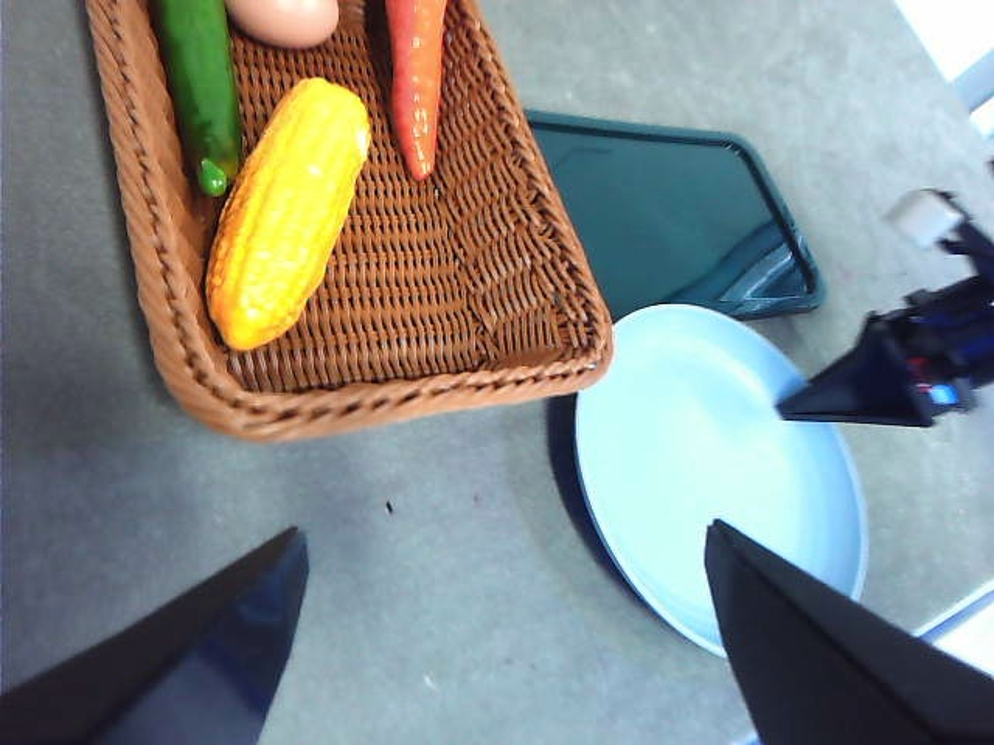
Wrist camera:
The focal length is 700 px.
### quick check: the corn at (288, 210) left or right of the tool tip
left

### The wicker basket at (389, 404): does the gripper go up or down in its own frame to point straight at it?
down

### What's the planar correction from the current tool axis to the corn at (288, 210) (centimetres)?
left by 9.1, up by 3.3

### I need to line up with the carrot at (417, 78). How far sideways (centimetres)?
left by 4.9

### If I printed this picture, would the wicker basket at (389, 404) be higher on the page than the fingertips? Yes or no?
yes

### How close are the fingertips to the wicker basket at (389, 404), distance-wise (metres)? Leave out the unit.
0.146

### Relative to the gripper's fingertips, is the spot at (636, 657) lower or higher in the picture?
lower

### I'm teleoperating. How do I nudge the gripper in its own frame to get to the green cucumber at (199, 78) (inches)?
left by 5.5, up by 3.3, forward by 9.4

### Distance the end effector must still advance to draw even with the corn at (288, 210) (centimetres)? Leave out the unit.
18.7

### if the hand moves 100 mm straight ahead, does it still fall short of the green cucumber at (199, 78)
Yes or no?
yes

